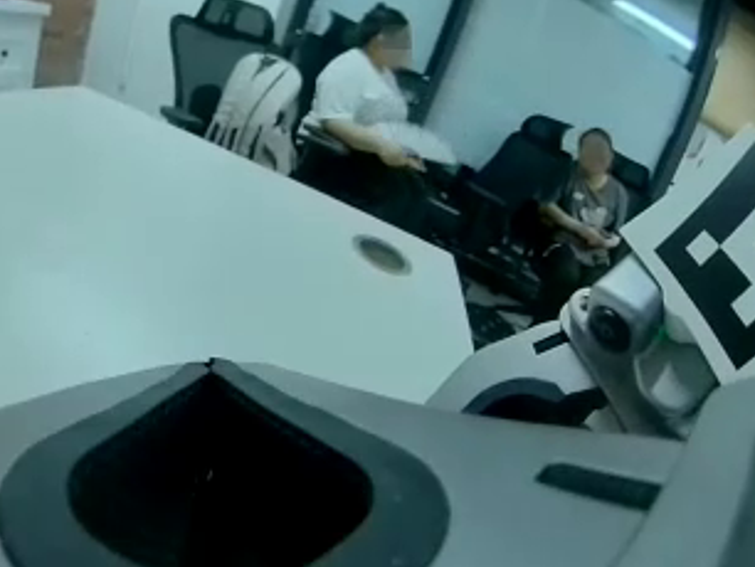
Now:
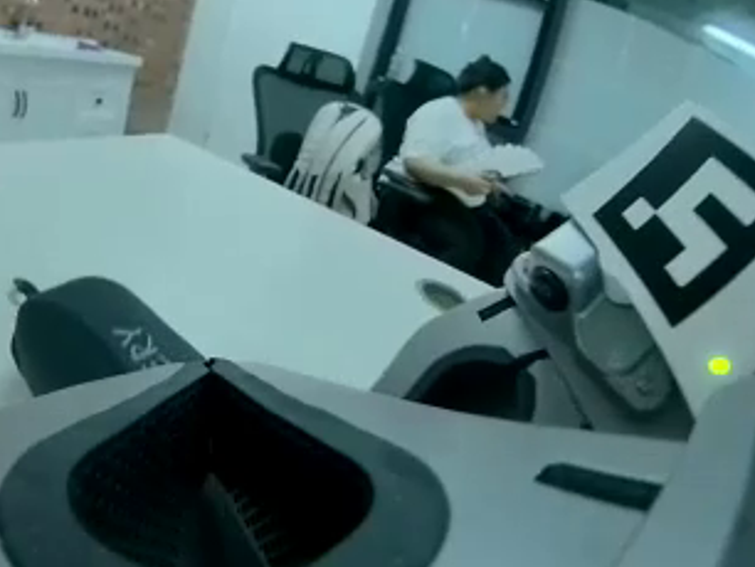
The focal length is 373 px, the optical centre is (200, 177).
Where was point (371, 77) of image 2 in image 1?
[289, 29]
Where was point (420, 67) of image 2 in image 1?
[336, 20]
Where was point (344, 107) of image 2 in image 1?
[263, 58]
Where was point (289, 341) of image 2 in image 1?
[236, 314]
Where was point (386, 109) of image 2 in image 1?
[302, 61]
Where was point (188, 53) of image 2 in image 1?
[101, 1]
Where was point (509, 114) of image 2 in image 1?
[419, 68]
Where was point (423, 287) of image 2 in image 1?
[359, 243]
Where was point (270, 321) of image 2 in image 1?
[212, 294]
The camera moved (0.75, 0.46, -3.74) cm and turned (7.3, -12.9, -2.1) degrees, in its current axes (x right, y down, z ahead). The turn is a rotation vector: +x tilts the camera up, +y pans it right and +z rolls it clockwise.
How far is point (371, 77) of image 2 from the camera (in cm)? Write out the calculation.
Same point in image 1: (289, 29)
Lens distortion: too large to triangulate
Depth ~ 208.9 cm
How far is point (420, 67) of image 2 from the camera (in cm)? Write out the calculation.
Same point in image 1: (336, 20)
Lens distortion: too large to triangulate
Depth ~ 186.3 cm
